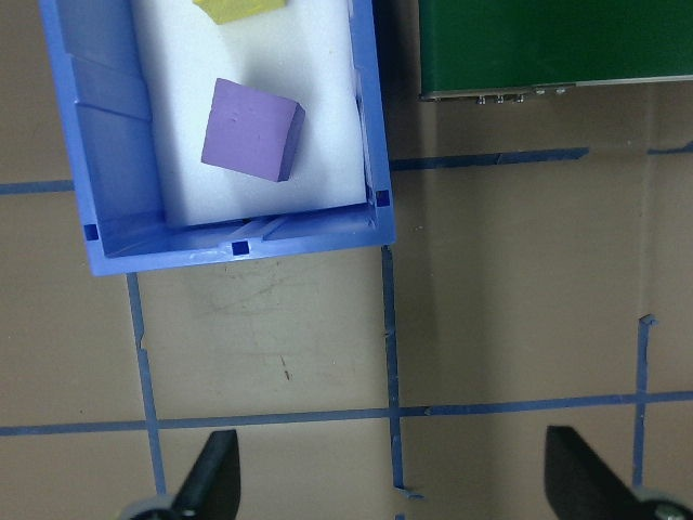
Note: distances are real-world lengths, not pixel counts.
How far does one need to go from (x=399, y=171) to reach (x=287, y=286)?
0.149m

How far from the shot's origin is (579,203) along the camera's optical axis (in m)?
0.454

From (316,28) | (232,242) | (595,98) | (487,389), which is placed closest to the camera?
(232,242)

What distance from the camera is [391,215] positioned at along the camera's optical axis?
32.3 centimetres

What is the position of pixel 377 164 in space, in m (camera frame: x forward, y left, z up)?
(0.320, -0.017, 0.062)

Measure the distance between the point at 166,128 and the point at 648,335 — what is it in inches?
18.70

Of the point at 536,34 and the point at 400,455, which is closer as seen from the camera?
the point at 536,34

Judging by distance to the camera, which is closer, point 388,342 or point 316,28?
point 316,28

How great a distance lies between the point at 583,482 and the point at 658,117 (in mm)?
426

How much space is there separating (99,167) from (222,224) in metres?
0.120

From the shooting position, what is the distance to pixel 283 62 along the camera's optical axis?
0.407m

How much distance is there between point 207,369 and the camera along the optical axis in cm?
49.3

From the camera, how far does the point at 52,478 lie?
1.708 ft

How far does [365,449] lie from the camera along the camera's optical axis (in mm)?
504

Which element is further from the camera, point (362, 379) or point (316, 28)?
point (362, 379)

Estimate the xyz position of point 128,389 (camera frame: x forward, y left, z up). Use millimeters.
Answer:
(499, 222, -129)

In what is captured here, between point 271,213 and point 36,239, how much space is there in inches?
9.29

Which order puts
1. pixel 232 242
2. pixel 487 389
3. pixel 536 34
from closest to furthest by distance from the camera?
pixel 232 242
pixel 536 34
pixel 487 389

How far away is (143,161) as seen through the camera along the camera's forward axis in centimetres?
40.0

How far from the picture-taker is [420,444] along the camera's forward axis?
50.1 cm

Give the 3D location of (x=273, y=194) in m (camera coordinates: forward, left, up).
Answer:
(0.423, 0.065, 0.056)

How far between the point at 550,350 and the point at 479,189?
171mm

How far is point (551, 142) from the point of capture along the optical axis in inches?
17.51
